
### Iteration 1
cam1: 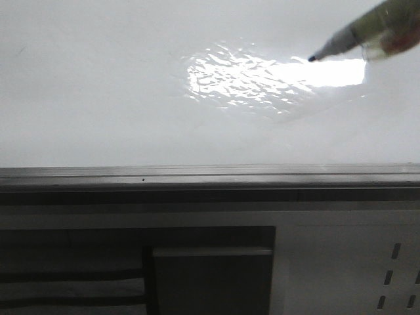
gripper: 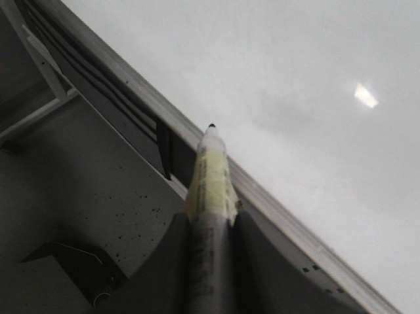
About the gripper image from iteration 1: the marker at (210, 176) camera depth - 13.1 centimeters

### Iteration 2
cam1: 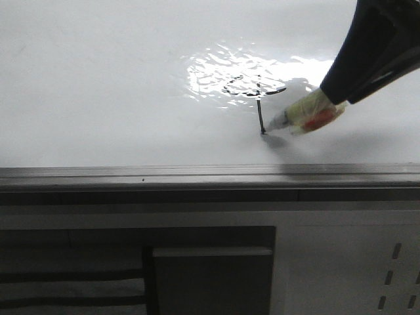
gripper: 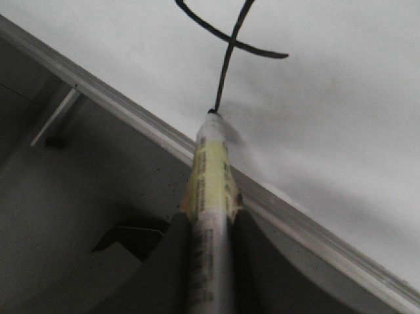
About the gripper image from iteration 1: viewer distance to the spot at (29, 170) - 115.7 centimeters
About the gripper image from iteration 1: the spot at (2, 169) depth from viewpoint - 114.8 centimeters
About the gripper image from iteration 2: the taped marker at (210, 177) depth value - 13.1 centimeters
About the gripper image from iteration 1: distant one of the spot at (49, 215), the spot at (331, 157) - the spot at (49, 215)
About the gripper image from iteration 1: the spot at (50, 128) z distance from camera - 122.5 centimeters
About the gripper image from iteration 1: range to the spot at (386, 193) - 23.0 centimeters
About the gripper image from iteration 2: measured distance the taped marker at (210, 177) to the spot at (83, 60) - 15.5 centimeters
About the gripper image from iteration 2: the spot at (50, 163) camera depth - 121.1 centimeters
